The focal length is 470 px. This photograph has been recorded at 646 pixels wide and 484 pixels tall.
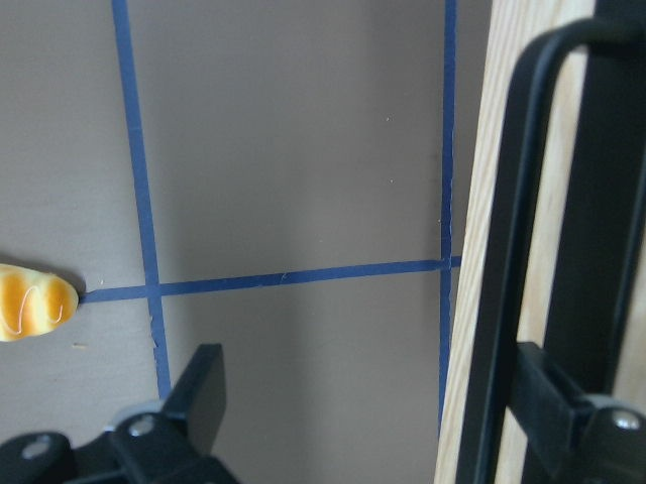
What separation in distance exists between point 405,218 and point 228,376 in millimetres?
195

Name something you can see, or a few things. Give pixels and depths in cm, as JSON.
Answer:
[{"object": "handle", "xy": [510, 304], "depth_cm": 13.1}]

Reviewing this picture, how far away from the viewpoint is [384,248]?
392mm

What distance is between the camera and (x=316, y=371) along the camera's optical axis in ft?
1.318

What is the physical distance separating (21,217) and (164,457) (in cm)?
31.4

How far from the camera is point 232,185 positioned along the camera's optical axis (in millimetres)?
358

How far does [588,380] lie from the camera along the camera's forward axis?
0.141 meters

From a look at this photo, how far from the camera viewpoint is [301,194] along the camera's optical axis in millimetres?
369

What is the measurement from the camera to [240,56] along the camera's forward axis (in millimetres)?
341

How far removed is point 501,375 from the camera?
0.449ft

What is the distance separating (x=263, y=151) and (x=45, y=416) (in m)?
0.266

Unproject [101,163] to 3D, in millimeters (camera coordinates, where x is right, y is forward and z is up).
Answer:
(-164, 336, 55)

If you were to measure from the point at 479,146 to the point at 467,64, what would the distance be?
18.3 centimetres

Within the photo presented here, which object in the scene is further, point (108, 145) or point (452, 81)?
point (452, 81)

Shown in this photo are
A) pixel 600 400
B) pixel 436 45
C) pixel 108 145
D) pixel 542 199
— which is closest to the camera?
pixel 600 400

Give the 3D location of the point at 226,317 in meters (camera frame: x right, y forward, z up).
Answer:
(-0.084, 0.377, -0.061)

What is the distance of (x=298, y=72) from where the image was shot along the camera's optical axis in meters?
0.351

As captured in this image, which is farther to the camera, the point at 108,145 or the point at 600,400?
the point at 108,145
